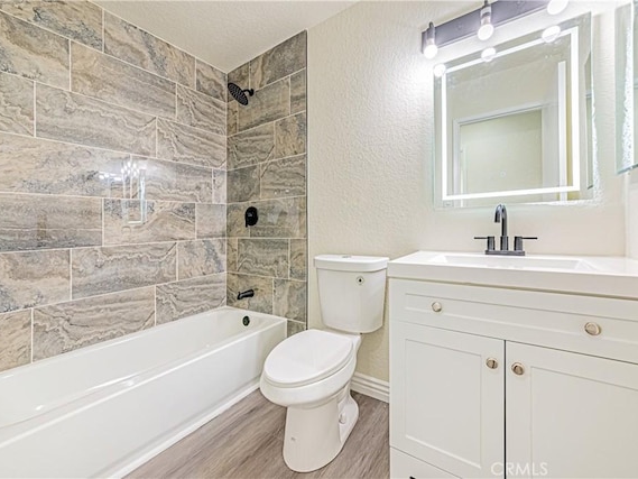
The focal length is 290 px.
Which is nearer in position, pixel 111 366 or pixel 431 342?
pixel 431 342

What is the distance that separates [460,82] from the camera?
1474mm

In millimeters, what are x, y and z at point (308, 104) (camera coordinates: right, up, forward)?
(-67, 942, 2018)

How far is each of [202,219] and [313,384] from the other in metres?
1.69

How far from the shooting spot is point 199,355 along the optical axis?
160cm

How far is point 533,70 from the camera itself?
4.30ft

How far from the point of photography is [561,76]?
126 centimetres

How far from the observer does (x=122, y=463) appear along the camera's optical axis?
1.28 meters

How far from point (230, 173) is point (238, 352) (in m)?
1.48

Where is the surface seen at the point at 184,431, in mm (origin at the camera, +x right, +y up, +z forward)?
(-689, -985, 1505)

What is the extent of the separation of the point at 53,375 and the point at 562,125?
280cm

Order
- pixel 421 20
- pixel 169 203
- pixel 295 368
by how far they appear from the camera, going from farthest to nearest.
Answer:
pixel 169 203, pixel 421 20, pixel 295 368

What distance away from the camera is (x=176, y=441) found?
1458 mm

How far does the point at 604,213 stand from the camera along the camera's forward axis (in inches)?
45.2

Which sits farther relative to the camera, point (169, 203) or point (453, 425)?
point (169, 203)

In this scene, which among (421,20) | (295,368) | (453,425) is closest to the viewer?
(453,425)

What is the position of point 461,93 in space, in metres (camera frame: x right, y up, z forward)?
(0.74, 0.76, 1.47)

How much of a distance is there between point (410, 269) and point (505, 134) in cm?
90

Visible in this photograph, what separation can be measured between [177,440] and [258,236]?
1356 mm

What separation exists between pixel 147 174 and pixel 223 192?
62 centimetres

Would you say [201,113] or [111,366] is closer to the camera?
[111,366]

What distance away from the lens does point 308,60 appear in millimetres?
2016

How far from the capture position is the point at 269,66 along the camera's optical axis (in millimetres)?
2227
